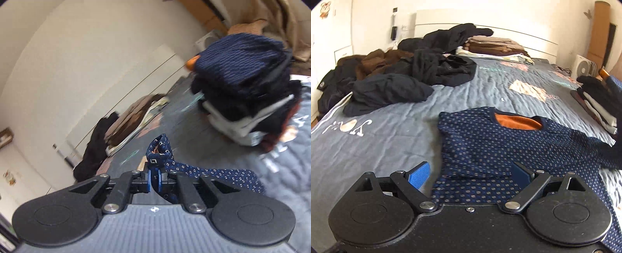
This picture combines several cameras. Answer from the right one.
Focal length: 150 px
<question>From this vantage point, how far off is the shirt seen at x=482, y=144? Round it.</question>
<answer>33 cm</answer>
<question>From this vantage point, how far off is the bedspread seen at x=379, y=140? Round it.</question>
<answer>31 cm</answer>
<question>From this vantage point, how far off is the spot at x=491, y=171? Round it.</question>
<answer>26 cm</answer>
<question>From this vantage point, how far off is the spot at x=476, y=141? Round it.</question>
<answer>33 cm</answer>
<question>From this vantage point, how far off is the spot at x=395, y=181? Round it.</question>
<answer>8 cm</answer>
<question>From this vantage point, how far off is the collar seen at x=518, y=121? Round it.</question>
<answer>43 cm</answer>
